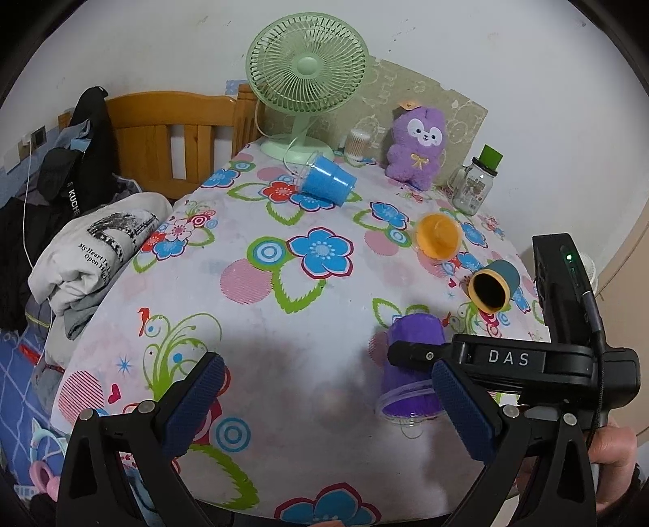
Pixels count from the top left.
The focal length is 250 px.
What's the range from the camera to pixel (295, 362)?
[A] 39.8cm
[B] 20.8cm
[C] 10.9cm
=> [B] 20.8cm
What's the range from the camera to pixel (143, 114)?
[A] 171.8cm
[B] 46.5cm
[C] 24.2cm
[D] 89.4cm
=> [B] 46.5cm
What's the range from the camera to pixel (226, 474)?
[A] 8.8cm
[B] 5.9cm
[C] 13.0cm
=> [C] 13.0cm
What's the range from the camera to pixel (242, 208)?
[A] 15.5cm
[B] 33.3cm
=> [B] 33.3cm
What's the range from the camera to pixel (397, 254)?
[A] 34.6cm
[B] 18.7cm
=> [A] 34.6cm
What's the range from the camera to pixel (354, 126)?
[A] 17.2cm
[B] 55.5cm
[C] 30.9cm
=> [B] 55.5cm
